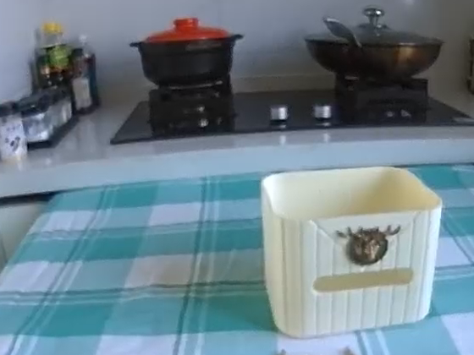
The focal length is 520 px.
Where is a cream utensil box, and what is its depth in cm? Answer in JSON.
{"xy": [349, 240], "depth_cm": 45.8}
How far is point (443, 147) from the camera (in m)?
0.92
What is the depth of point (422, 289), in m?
0.50
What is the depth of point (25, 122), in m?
0.94
